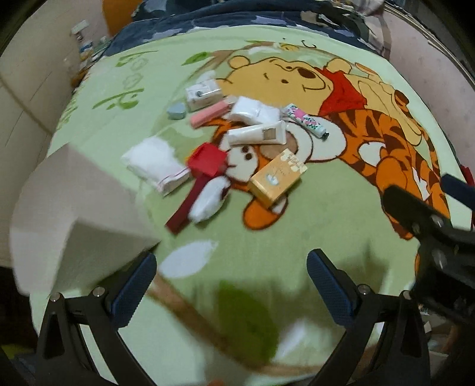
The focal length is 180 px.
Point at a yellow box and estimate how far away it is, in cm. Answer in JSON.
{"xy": [277, 177], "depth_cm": 25.3}
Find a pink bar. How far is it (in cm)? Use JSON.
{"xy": [209, 113], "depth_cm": 33.5}
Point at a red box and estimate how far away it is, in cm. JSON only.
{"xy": [207, 160], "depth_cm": 27.9}
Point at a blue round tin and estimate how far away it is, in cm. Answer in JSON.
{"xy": [176, 111], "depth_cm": 34.7}
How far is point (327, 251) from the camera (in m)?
0.252
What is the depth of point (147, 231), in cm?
24.9
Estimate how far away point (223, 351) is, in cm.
20.3
